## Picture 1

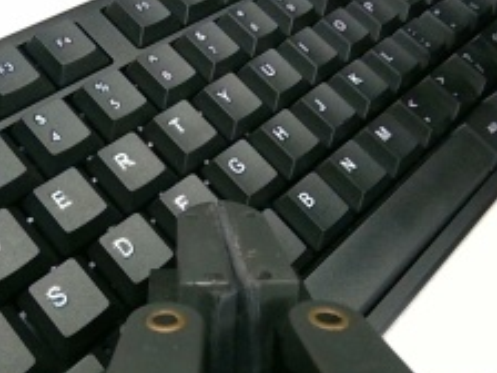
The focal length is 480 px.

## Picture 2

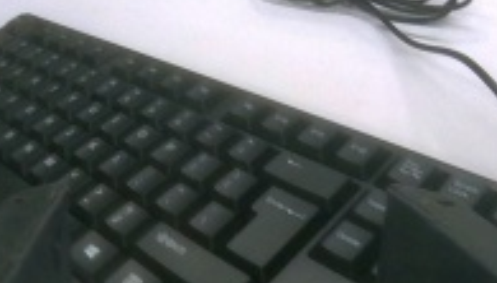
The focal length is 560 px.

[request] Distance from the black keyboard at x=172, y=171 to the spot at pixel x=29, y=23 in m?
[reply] 0.206 m.
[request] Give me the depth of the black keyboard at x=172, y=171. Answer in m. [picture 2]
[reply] 0.233 m.
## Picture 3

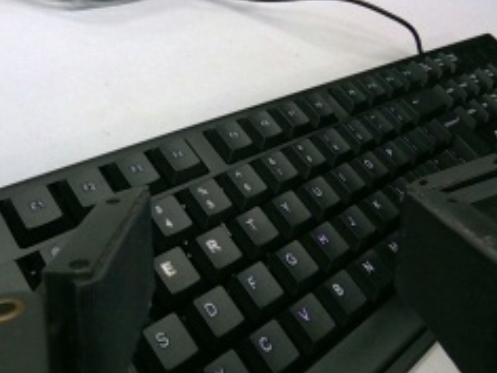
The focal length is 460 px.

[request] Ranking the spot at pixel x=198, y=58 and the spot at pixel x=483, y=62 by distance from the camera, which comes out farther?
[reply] The spot at pixel x=483, y=62.
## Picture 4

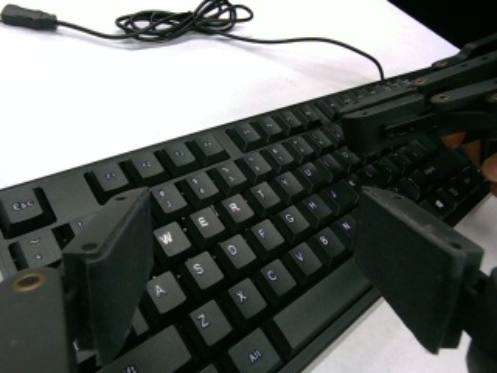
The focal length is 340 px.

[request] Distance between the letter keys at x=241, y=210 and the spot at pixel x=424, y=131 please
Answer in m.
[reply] 0.106 m.
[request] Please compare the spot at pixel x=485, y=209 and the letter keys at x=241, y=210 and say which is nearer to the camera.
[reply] The letter keys at x=241, y=210.
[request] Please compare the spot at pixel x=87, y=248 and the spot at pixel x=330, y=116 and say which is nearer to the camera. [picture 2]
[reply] The spot at pixel x=87, y=248.
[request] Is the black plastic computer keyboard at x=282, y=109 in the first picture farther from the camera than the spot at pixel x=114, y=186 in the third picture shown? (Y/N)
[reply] N.
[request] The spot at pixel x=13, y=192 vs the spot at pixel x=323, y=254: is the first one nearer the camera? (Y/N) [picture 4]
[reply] Y.
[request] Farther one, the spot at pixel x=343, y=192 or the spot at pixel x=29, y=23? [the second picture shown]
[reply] The spot at pixel x=29, y=23.
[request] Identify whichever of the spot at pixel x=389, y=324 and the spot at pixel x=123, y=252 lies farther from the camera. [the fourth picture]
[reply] The spot at pixel x=389, y=324.
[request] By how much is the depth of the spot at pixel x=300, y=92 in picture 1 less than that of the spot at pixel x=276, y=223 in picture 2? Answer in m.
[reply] 0.046 m.
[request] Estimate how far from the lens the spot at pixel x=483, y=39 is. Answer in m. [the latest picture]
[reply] 0.209 m.
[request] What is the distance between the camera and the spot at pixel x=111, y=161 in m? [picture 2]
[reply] 0.240 m.
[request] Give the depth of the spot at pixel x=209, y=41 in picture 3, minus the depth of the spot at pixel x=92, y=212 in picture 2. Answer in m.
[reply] 0.058 m.
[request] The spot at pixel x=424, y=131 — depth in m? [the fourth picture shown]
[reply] 0.183 m.
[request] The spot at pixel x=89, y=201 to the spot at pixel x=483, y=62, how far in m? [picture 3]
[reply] 0.307 m.
